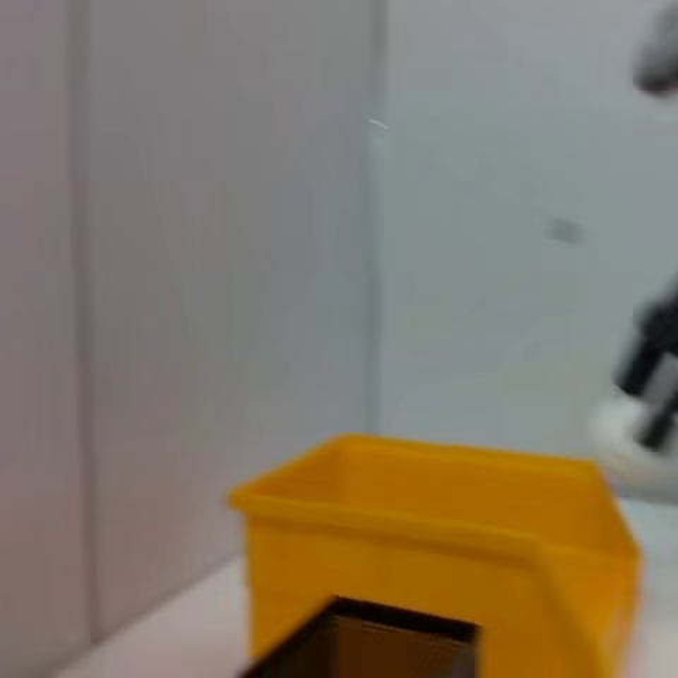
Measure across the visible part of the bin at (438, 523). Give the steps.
Actual span ≈ 23.6 cm
Edges: (246, 543), (639, 572)
Span in the image = sqrt((639 - 246)^2 + (572 - 543)^2) = 394 px
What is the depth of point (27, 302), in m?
0.489
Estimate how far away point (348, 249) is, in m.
0.839
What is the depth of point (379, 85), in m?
0.870
